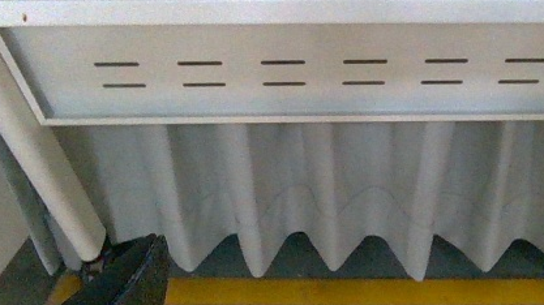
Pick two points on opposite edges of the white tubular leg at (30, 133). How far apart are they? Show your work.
Real size ≈ 4.1 cm
Edges: (9, 147), (42, 126)
Apparent size = sqrt((42 - 9)^2 + (147 - 126)^2) = 39 px
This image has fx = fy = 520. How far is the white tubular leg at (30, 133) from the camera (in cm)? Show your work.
Distance = focal length * real size / apparent size = 520 * 4.1 / 39 = 54.7 cm
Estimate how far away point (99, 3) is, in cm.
36.9
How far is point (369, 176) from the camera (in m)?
0.754
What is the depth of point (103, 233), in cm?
71.1
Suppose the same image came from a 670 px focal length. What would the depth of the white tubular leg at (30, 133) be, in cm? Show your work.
Distance = focal length * real size / apparent size = 670 * 4.1 / 39 = 70.4 cm
